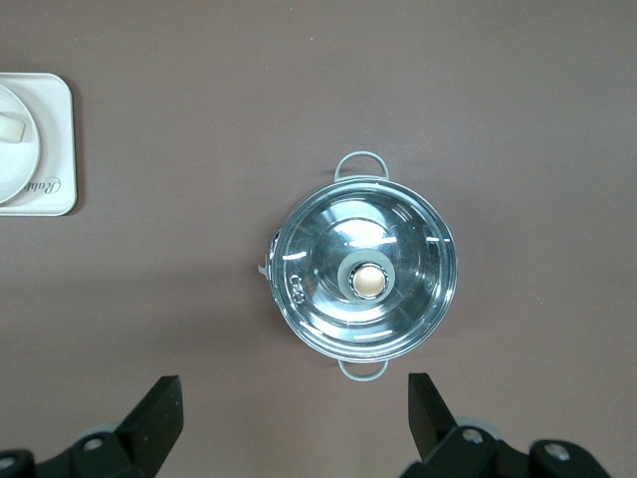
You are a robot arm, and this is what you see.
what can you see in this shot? a lidded pot with two loop handles, a white tray holding a round white dish with a small pale piece on it, and two black gripper fingers.
Estimate how far from the lens the plate at column 15, row 175 is. 61.0 centimeters.
Estimate depth: the surface at column 299, row 407. 65.8 centimeters.
Report the depth value at the surface at column 406, row 148. 61.7 centimeters.
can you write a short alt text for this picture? top-down view of a shiny lidded pot on a plain brownish-grey surface, with a white tray at the left edge and black gripper fingers at the bottom.
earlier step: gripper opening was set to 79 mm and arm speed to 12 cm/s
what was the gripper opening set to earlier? it was set to 79 mm.
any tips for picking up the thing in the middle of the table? grip it by the loop handles on its sides and keep it level so the lid doesn't slide off.
